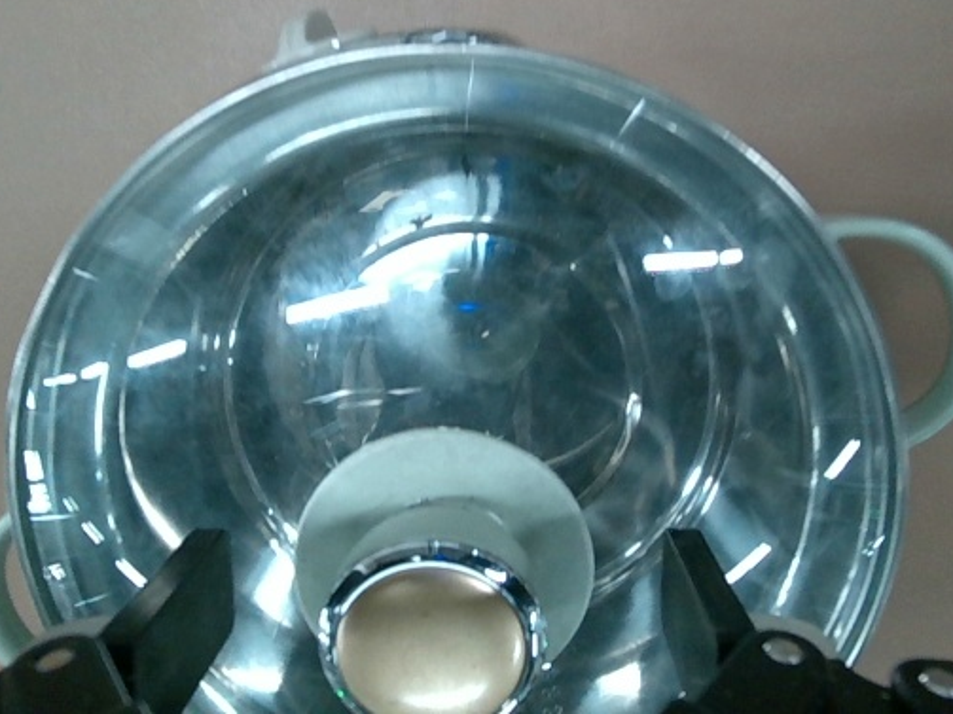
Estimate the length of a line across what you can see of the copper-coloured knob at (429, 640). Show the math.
True size ≈ 3.7 cm
Endpoints: (334, 640), (527, 640)
Size in the image = 527 − 334 = 193 px
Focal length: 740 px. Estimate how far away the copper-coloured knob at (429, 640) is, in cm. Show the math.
Distance = focal length × true size ÷ size in the image = 740 × 3.7 ÷ 193 = 14.2 cm
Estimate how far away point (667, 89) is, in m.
0.313
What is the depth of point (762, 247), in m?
0.191
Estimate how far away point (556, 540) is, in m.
0.161
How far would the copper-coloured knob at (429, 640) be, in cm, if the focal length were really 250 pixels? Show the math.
Distance = focal length × true size ÷ size in the image = 250 × 3.7 ÷ 193 = 4.8 cm
